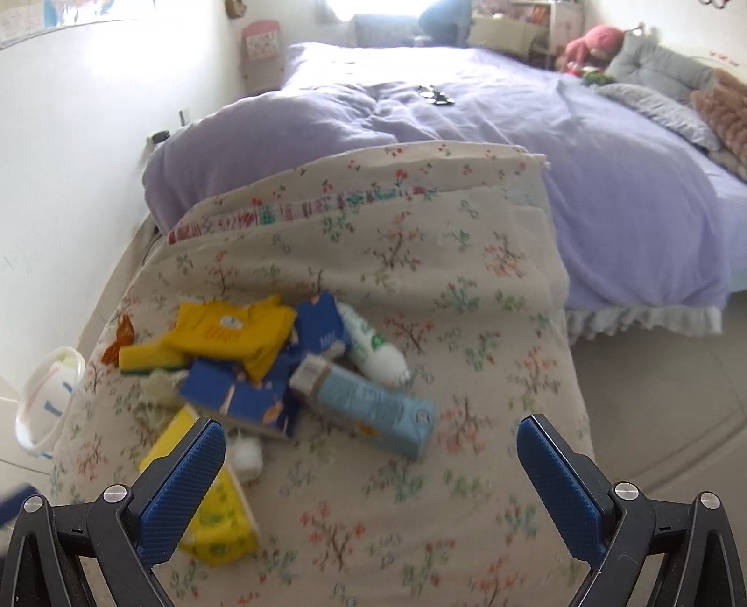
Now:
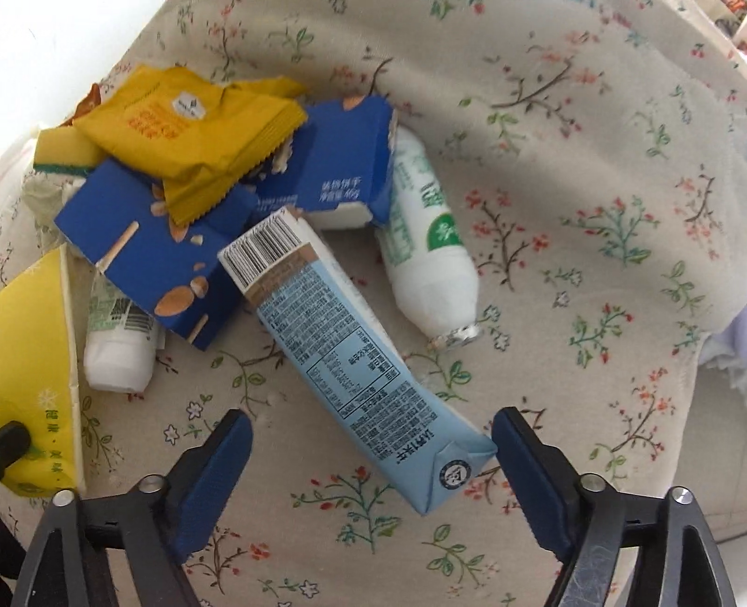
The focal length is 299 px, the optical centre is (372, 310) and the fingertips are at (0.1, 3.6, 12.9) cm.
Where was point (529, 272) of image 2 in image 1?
[430, 342]
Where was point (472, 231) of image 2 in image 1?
[394, 336]
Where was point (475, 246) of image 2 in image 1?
[398, 342]
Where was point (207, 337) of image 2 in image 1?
[290, 430]
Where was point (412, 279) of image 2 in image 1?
[372, 365]
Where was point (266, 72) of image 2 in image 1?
[254, 293]
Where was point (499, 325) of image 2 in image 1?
[425, 372]
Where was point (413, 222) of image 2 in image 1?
[362, 342]
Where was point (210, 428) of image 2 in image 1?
[306, 477]
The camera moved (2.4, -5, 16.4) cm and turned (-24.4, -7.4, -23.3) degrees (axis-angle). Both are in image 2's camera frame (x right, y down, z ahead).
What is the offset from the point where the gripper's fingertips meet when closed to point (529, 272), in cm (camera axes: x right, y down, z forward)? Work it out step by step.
In image 1: (430, 342)
Lens distortion: too large to triangulate
Depth ≈ 15.4 cm
Right of the camera ≈ 9.0 cm
Down from the camera ≈ -2.2 cm
From the fingertips = (right, down, depth) - fingertips = (9.0, -2.2, 15.4) - (0.1, 3.6, 12.9) = (8.9, -5.8, 2.5) cm
Would closing now pinch that exact spot? no
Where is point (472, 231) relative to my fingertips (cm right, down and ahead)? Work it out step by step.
In image 1: (394, 336)
Lens distortion: too large to triangulate
Depth ≈ 15.3 cm
Right of the camera ≈ 5.5 cm
Down from the camera ≈ -4.3 cm
From the fingertips = (right, down, depth) - fingertips = (5.5, -4.3, 15.3) - (0.1, 3.6, 12.9) = (5.4, -7.9, 2.4) cm
Would closing now pinch that exact spot? no
